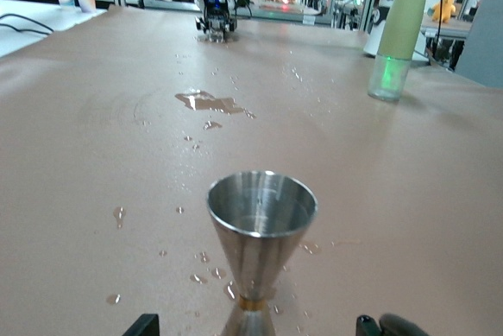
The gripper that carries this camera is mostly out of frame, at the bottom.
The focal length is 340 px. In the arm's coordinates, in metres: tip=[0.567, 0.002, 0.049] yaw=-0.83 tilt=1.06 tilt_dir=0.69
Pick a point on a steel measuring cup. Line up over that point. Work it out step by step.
Steel measuring cup: at (256, 269)
Where the gripper would land: (257, 333)
Error right in the image: about -0.002 m
Error up in the image: about 0.004 m
Image right, in the arm's axes = (cos(yaw), sin(yaw)) = (cos(-0.83), sin(-0.83)) = (0.675, -0.738)
Image up, in the arm's axes = (-sin(yaw), cos(yaw)) = (0.738, 0.675)
Move = error right * image right + error up * image up = -0.002 * (0.675, -0.738) + 0.004 * (0.738, 0.675) = (0.002, 0.004) m
Target = tip + move = (0.567, 0.002) + (0.002, 0.004) = (0.569, 0.006) m
Length of the move = sqrt(0.002^2 + 0.004^2) = 0.004 m
Lined up before the move (within 0.02 m)? 0.004 < 0.02, so yes
